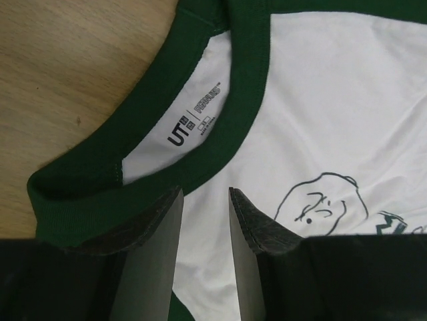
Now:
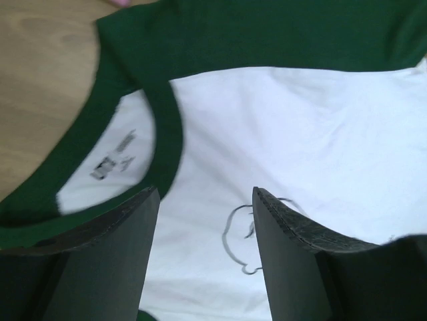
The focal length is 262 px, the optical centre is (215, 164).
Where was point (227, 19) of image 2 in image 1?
out of view
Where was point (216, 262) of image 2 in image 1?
hidden
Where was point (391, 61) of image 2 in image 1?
out of view
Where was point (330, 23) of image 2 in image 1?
out of view
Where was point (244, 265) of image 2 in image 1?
hidden
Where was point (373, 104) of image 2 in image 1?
out of view
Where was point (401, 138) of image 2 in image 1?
out of view
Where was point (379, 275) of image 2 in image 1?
on the gripper
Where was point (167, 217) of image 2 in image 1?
hidden
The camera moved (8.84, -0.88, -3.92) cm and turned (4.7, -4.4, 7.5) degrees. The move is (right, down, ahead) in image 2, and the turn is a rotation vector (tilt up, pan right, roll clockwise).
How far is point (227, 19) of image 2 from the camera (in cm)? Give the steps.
Same point in image 1: out of view, so can't triangulate
Depth ≈ 21.9 cm
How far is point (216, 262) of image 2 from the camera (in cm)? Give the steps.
Same point in image 1: hidden, so can't triangulate
Depth ≈ 26.5 cm
